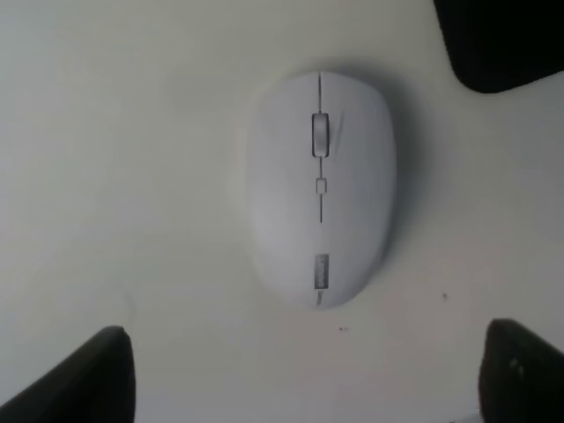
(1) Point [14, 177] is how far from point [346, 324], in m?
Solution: 0.164 meters.
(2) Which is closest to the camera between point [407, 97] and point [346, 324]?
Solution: Point [407, 97].
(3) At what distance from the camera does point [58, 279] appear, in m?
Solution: 0.250 meters.
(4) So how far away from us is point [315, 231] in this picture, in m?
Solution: 0.210 meters.
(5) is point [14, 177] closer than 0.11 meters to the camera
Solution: No.
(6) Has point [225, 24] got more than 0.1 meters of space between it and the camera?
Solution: Yes.
